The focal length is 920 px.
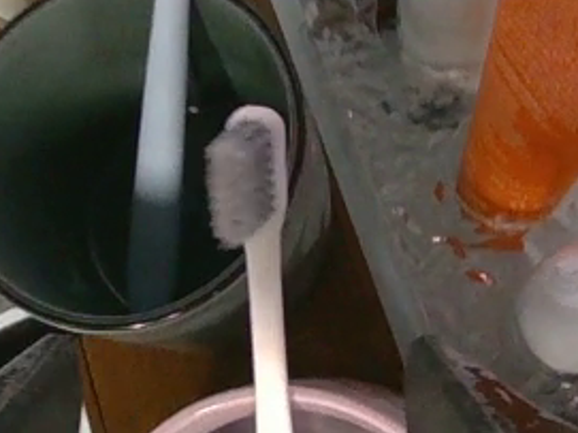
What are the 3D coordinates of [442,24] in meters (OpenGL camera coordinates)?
(0.037, 0.046, -0.227)

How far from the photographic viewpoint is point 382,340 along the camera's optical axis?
27.9 centimetres

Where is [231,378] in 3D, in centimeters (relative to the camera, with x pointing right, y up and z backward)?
(-1.8, -5.1, -28.6)

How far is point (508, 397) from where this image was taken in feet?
0.376

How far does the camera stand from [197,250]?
0.864 feet

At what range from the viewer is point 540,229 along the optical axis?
0.841 ft

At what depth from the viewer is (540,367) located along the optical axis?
23.3 centimetres

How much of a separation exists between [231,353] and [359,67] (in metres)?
0.095

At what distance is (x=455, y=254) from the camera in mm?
269

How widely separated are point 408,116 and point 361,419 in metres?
0.107

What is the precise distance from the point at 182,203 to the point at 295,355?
2.46 inches

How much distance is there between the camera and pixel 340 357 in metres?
0.281

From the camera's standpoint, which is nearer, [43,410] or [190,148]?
[43,410]

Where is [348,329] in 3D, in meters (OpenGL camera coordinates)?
(0.018, -0.035, -0.282)

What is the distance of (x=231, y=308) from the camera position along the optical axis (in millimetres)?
214

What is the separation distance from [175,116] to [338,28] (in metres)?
0.060

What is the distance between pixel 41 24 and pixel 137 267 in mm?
73

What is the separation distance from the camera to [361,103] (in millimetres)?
278

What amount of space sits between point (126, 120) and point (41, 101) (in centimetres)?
2.9
